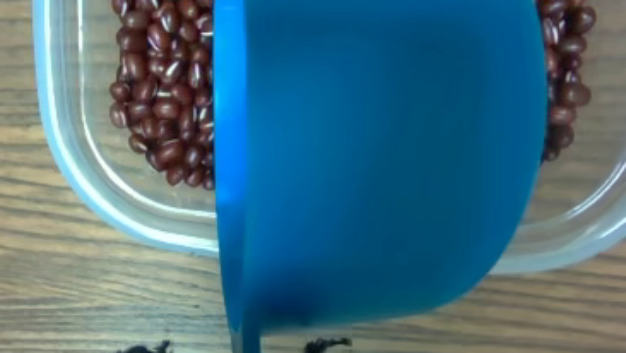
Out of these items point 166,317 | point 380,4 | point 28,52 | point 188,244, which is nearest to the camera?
point 380,4

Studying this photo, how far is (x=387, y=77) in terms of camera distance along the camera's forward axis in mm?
82

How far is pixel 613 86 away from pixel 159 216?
0.165 metres

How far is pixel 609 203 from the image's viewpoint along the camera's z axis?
146 mm

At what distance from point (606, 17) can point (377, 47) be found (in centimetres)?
15.6

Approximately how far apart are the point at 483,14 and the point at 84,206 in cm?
17.6

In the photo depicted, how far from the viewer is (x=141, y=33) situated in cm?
15.4

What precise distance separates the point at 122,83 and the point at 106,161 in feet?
0.089

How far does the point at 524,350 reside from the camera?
23.0 centimetres

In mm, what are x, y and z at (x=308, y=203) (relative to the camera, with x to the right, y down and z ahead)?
(-1, 4, 80)

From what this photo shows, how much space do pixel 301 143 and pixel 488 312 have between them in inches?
6.81

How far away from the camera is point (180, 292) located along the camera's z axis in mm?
223

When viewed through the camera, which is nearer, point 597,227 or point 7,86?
point 597,227

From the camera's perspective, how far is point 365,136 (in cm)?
8.2

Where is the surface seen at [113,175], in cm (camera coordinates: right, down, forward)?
(-5.3, 0.0, 14.3)

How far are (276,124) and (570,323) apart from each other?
7.60 inches

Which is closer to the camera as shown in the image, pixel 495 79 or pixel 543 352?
pixel 495 79

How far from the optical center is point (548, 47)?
0.537ft

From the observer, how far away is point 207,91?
0.153 metres

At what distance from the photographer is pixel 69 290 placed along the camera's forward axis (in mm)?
223

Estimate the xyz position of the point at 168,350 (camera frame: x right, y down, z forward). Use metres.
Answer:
(-0.061, 0.074, 0.229)

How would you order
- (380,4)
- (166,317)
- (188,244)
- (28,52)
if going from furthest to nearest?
(166,317), (28,52), (188,244), (380,4)

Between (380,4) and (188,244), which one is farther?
(188,244)
